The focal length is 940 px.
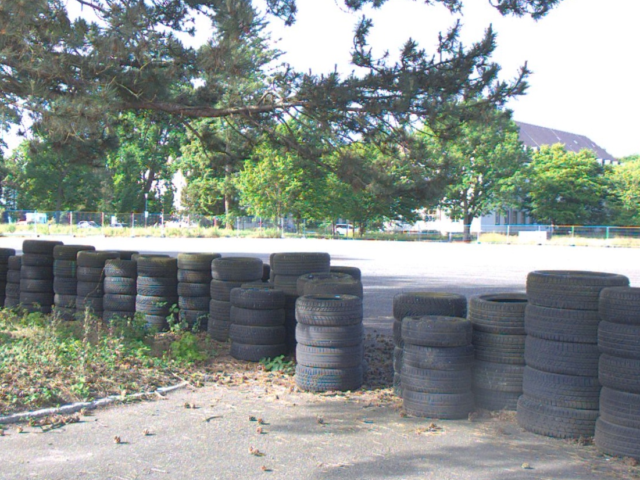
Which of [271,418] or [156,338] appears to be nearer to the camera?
[271,418]

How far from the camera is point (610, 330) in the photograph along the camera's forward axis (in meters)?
6.77

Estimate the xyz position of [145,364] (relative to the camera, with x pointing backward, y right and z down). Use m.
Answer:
(-8.96, -1.68, 1.14)

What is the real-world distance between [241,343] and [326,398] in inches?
85.5

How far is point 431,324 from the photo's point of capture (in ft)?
24.8

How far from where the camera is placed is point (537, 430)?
288 inches

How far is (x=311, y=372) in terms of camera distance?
28.3 feet

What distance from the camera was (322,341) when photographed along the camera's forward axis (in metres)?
8.56

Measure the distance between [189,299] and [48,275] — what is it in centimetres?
282

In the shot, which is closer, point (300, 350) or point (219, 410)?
point (219, 410)

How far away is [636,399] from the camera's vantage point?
6.51 meters

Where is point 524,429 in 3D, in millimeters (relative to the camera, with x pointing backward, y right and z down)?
(-7263, 1523, 1359)

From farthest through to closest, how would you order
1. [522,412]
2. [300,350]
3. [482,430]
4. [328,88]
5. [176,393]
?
[328,88]
[300,350]
[176,393]
[522,412]
[482,430]

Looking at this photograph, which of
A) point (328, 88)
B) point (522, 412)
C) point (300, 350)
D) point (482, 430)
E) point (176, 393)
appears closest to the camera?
point (482, 430)

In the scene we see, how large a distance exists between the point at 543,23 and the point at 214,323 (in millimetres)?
5143

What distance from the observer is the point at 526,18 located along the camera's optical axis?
9.96 m

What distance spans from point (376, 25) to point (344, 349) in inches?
162

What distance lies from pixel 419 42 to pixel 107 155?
5.38 m

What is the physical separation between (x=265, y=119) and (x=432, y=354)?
5080mm

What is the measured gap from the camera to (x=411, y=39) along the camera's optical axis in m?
11.5

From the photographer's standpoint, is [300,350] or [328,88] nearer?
[300,350]

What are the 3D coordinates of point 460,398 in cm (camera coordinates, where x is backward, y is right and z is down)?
(-760, 110, 119)

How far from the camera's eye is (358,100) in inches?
475
